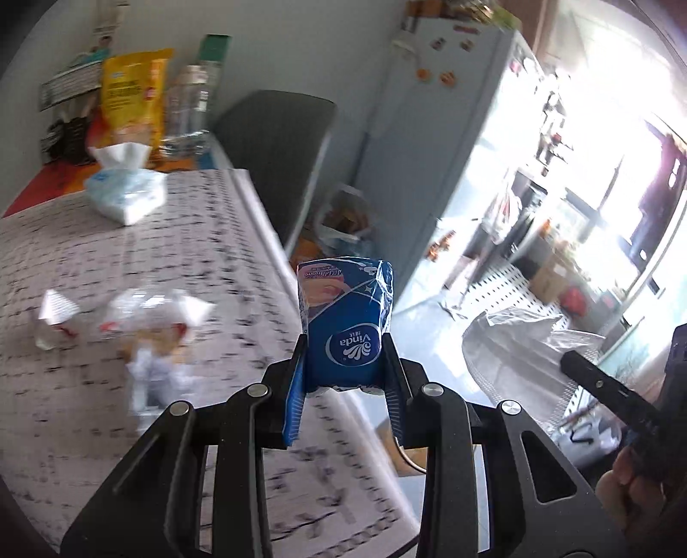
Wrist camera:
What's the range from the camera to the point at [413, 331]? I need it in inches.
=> 52
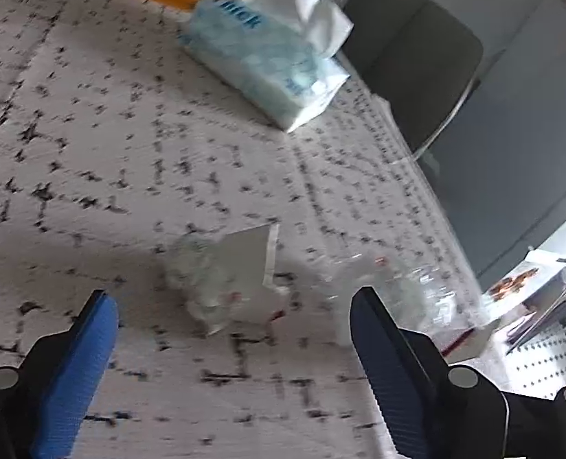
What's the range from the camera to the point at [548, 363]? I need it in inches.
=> 78
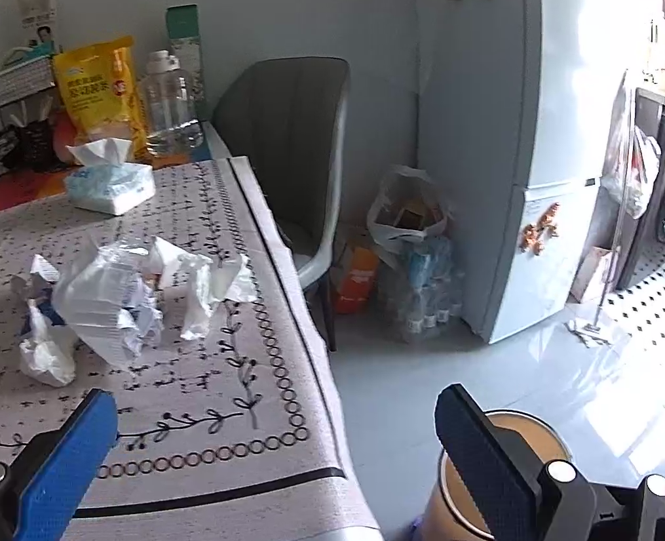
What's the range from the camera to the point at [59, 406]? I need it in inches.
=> 10
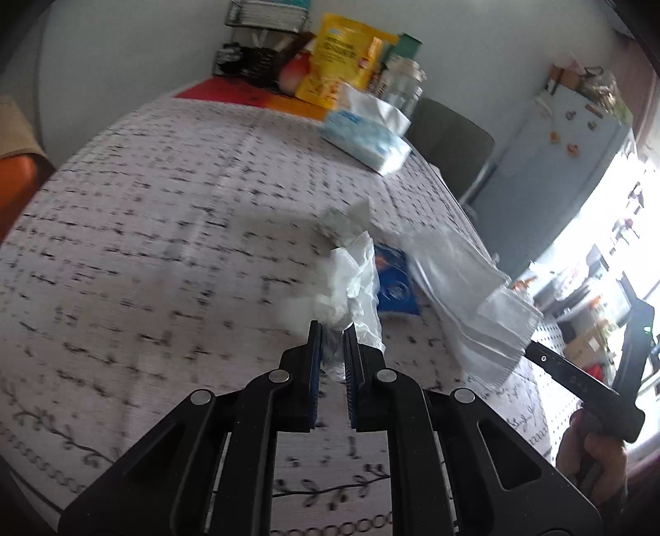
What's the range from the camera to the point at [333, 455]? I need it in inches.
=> 5
